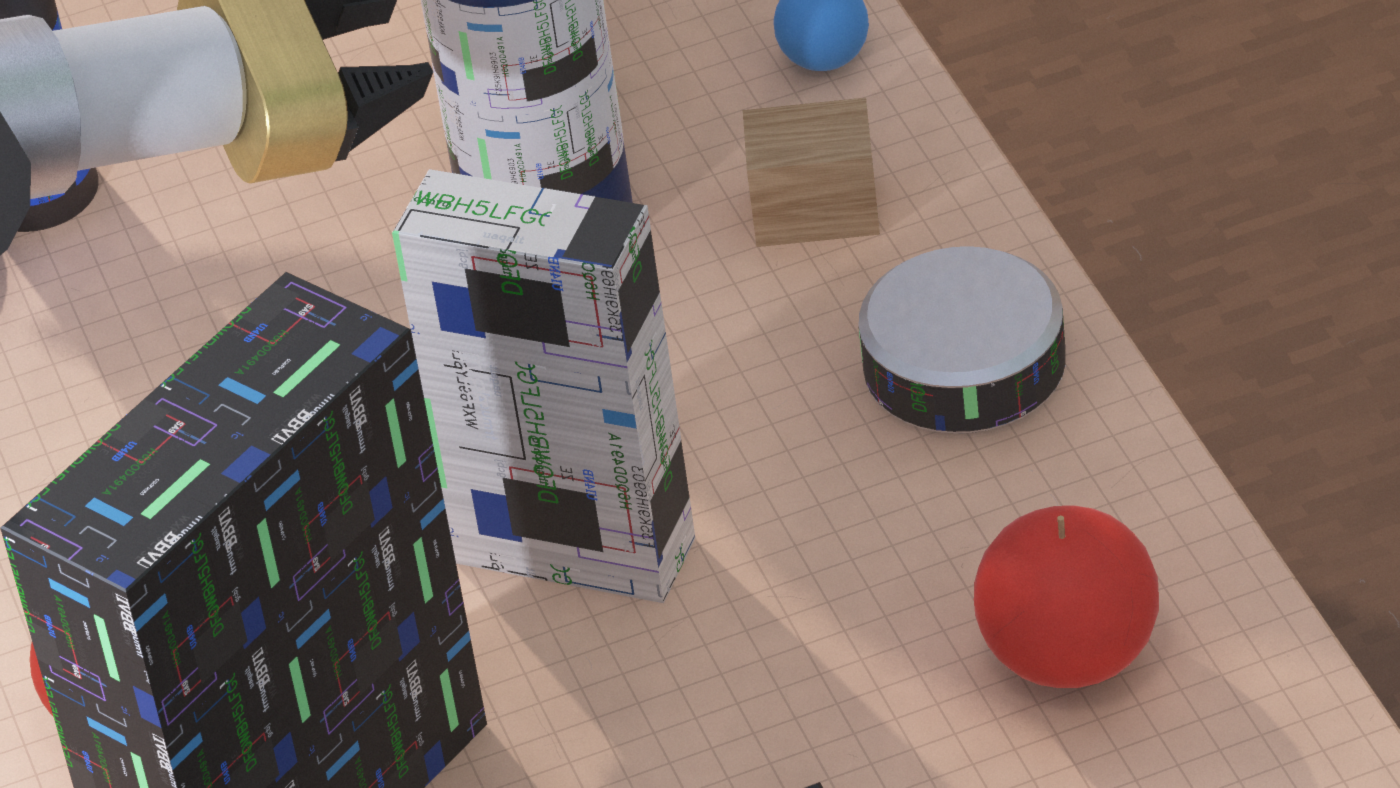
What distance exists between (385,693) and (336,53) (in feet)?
1.55

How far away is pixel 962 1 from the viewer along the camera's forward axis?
328.7 cm

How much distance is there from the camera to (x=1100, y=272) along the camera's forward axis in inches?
121.22

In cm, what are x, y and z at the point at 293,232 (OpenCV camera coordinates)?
(-18.0, -7.1, 217.2)

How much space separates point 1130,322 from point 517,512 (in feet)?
3.69

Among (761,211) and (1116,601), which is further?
(761,211)

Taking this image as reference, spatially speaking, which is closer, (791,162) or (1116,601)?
(1116,601)

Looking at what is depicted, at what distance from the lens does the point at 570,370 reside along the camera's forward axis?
1905 mm

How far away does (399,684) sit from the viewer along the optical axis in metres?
1.88

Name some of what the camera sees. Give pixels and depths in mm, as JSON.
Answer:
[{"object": "block", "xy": [810, 172], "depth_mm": 2105}, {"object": "can", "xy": [962, 339], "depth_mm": 2026}]

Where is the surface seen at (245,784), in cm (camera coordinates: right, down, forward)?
(-16.8, 14.5, 181.8)

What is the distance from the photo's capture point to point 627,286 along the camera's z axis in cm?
187.6

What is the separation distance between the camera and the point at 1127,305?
3.06 meters

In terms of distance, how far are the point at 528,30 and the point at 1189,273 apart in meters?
1.10

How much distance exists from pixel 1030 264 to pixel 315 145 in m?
0.31

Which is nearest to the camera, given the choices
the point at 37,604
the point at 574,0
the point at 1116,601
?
the point at 37,604

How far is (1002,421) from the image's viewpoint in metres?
2.03

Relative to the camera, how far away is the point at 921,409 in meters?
2.03
